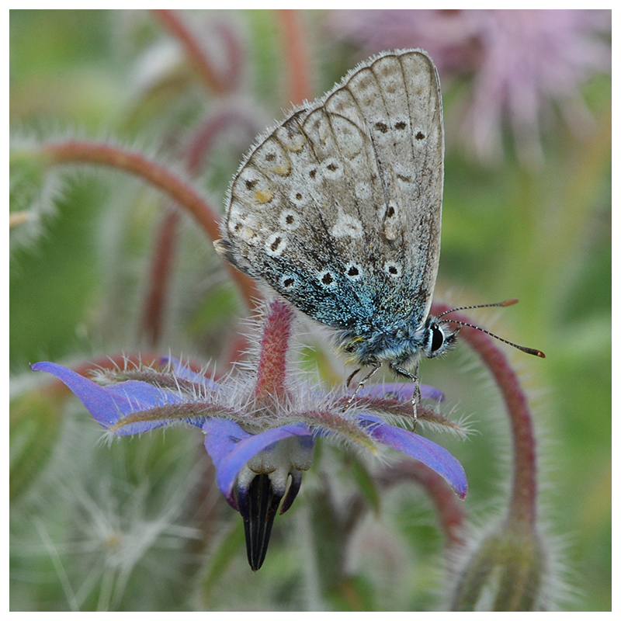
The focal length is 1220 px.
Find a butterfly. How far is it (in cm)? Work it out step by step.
Location: (352, 213)
Opposite edges: (352, 71), (358, 387)
Apparent size = √((358 − 352)² + (387 − 71)²) = 316 px
True size ≈ 1.8 cm
Depth = focal length × true size / apparent size = 1220 × 1.8 / 316 = 6.9 cm
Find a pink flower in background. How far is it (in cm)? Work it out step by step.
Location: (501, 64)
Opposite edges: (331, 24), (608, 71)
Apparent size = √((608 − 331)² + (71 − 24)²) = 281 px
True size ≈ 2.4 cm
Depth = focal length × true size / apparent size = 1220 × 2.4 / 281 = 10.4 cm
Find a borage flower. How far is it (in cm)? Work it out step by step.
Location: (261, 424)
Opposite edges: (34, 368), (459, 464)
Apparent size = √((459 − 34)² + (464 − 368)²) = 436 px
True size ≈ 2.4 cm
Depth = focal length × true size / apparent size = 1220 × 2.4 / 436 = 6.7 cm
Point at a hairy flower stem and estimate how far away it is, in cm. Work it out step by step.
Location: (517, 424)
Opposite edges: (466, 317), (534, 524)
Apparent size = √((534 − 466)² + (524 − 317)²) = 218 px
True size ≈ 1.3 cm
Depth = focal length × true size / apparent size = 1220 × 1.3 / 218 = 7.3 cm
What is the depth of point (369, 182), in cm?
6.9
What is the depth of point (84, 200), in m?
0.102
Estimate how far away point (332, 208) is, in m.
0.069
